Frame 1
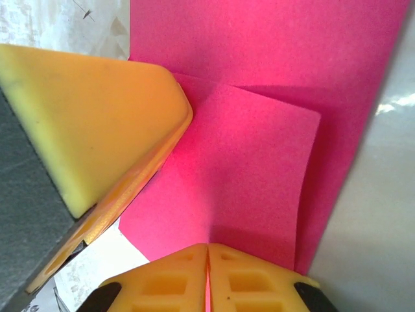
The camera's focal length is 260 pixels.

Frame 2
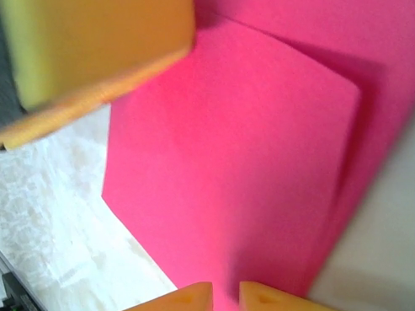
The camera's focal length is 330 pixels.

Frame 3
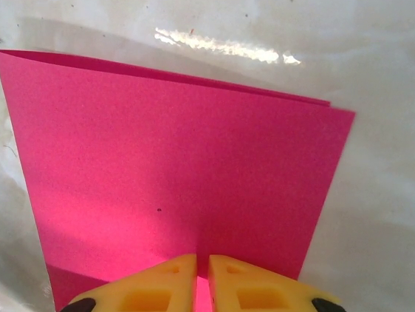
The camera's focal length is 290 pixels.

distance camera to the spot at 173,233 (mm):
93
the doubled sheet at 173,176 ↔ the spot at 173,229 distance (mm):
19
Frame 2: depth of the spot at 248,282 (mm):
85
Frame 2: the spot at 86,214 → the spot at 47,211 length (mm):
67
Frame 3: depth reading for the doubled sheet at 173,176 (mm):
84
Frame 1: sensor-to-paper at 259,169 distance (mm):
71
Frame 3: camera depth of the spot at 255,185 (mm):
76
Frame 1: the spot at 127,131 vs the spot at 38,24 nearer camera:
spot at 127,131
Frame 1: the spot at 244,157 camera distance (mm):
74
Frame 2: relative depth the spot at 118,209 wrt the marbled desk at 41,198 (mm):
-85
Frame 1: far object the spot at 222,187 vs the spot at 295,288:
spot at 222,187
